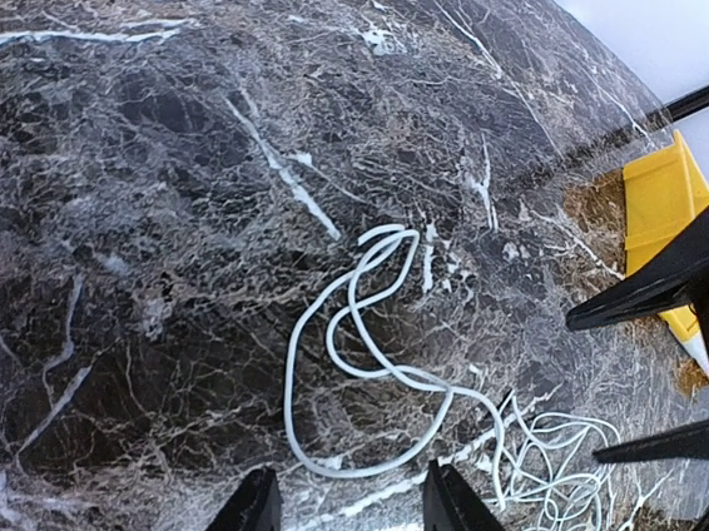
Query: Distance of point x=74, y=145 relative to point x=244, y=67? [inches] Digits only.
Result: 3.6
Query: So how far away from us is point x=350, y=117 in this picture? [inches] Digits only.
Result: 8.6
Query: What is the depth value of point x=611, y=319? [inches] Digits only.
Result: 6.1
Query: Point x=74, y=145 vs point x=367, y=451: is the first one nearer the camera?
Result: yes
Query: farther from camera: point x=244, y=67 than point x=517, y=30?
Result: no
